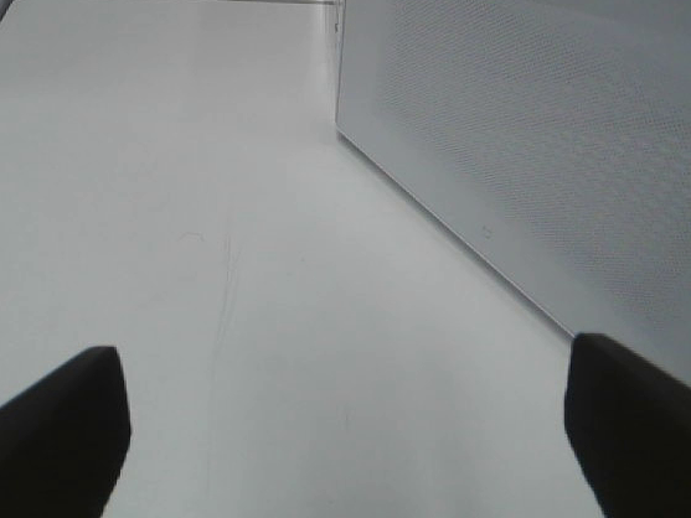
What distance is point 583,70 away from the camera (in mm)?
297

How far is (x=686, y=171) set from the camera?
0.916ft

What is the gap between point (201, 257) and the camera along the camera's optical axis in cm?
43.4

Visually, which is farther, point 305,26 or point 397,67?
point 305,26

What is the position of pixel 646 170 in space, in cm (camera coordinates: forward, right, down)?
(29.6, 14.6, -4.3)

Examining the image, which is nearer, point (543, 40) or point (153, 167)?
point (543, 40)

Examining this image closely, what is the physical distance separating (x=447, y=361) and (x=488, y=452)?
6.0 cm

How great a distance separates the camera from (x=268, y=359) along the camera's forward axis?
38.7cm

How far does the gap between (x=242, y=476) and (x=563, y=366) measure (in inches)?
8.23

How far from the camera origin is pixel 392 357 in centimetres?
39.3

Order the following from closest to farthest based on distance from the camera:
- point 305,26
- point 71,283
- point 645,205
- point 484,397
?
1. point 645,205
2. point 484,397
3. point 71,283
4. point 305,26

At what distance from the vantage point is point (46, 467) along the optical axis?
0.306 ft

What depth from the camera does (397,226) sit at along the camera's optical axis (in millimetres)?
461

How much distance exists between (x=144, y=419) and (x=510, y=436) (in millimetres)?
213

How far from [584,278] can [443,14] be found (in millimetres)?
177

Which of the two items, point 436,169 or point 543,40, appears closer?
point 543,40

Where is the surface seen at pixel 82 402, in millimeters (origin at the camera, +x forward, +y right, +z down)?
(103, -43, 23)

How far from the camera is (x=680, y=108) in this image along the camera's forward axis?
268 mm

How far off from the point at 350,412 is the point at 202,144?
26.1 centimetres

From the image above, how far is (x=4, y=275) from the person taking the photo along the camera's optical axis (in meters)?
0.417

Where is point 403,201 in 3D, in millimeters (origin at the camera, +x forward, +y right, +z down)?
(478, 46, -45)

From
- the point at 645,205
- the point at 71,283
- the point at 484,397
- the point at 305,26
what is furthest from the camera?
the point at 305,26

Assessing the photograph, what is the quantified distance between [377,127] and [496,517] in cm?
27.8
